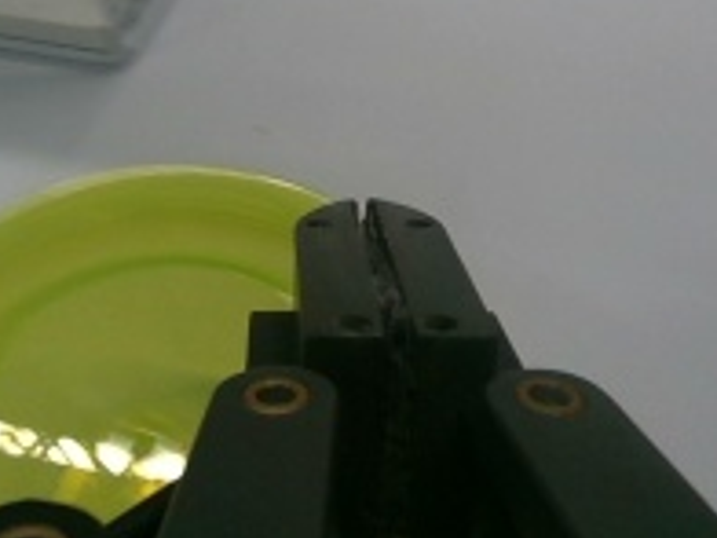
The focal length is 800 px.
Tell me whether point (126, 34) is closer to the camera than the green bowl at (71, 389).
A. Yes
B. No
B.
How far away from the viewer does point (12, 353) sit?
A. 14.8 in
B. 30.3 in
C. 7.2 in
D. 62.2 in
C.
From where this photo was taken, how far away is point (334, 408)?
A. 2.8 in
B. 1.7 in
A.
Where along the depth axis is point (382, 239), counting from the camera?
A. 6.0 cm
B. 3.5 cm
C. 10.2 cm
C.
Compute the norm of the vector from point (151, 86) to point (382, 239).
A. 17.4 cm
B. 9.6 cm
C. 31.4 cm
A.
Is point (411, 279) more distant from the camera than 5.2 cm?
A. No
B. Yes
B.
